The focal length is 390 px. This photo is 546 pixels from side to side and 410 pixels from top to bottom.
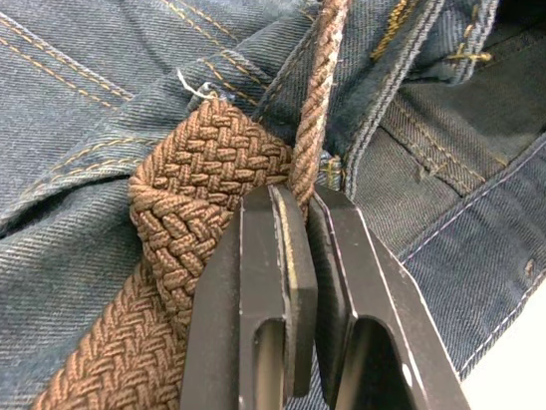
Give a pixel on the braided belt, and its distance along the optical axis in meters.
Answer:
(213, 176), 0.096 meters

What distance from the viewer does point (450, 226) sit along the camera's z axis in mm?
140

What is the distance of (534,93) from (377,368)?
167 mm

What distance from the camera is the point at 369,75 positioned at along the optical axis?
0.353ft

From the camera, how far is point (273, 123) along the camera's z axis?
110mm

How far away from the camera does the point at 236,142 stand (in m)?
0.10

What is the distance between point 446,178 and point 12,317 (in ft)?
0.46

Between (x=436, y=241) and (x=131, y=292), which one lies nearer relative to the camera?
(x=131, y=292)

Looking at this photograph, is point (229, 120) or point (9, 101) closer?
point (229, 120)

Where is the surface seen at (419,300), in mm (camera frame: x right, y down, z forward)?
(23, 15, 62)

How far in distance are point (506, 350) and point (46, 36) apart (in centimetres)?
19.8

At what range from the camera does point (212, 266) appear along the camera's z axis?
0.07m

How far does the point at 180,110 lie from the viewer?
5.08 inches

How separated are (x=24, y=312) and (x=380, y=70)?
10.6cm

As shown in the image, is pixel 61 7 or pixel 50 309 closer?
pixel 50 309

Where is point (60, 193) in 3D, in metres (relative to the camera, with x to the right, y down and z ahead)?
(-0.059, -0.003, 0.108)

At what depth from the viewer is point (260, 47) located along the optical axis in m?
0.13

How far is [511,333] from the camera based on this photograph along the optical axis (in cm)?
14.1
